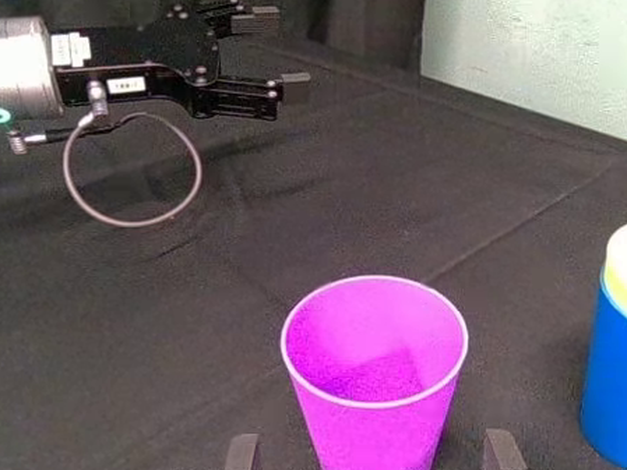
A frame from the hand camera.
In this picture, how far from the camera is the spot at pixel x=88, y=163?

Around 50.9cm

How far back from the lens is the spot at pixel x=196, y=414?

Around 26.5cm

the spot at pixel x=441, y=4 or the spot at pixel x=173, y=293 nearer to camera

The spot at pixel x=173, y=293

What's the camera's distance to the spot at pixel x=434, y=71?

Around 99.3cm

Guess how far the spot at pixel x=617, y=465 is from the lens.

Around 22.2cm

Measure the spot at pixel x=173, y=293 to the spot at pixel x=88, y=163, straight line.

Around 22.4cm

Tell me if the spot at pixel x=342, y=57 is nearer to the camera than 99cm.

Yep

